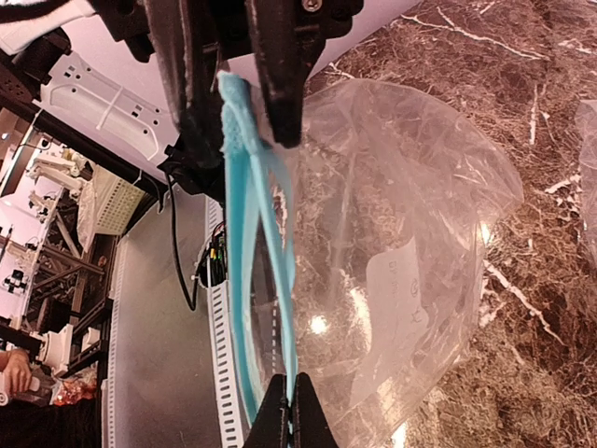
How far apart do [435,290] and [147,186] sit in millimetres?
658

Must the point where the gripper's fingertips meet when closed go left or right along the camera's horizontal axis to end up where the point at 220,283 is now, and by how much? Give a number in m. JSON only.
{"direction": "left", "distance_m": 0.100}

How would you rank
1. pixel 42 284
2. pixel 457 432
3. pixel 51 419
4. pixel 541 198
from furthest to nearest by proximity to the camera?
1. pixel 42 284
2. pixel 51 419
3. pixel 541 198
4. pixel 457 432

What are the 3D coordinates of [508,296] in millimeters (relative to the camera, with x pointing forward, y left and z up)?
(213, -177, -58)

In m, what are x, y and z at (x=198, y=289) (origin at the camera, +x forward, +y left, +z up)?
(0.478, 0.143, -0.101)

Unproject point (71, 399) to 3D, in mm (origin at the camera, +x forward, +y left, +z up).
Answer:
(871, 811, -646)

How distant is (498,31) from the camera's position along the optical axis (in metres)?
0.312

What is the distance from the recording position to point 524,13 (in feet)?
0.954

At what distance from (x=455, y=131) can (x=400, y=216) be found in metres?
0.115

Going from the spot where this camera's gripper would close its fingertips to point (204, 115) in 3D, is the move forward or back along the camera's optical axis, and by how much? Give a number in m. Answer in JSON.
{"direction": "back", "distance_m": 0.043}

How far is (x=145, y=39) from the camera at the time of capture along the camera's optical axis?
0.355 ft

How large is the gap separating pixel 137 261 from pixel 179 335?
29.3cm

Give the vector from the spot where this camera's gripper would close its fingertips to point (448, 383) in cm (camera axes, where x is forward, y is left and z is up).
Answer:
(12.1, -12.7, -7.6)

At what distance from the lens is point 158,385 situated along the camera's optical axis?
0.445 m

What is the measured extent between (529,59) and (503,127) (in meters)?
0.115

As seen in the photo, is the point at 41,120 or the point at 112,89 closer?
the point at 112,89

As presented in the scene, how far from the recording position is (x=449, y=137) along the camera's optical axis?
308 mm

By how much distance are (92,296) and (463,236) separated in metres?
3.618

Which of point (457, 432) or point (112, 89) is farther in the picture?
point (112, 89)

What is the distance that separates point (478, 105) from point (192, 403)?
1.704ft

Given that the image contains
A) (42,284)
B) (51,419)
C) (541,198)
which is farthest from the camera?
(42,284)

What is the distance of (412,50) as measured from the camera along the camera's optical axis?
40.2cm

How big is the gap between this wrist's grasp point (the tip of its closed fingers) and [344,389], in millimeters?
196

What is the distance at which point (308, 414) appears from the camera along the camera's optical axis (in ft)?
0.225

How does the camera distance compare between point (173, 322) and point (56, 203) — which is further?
point (56, 203)

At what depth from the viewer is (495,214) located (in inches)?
9.69

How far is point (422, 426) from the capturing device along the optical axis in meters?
0.210
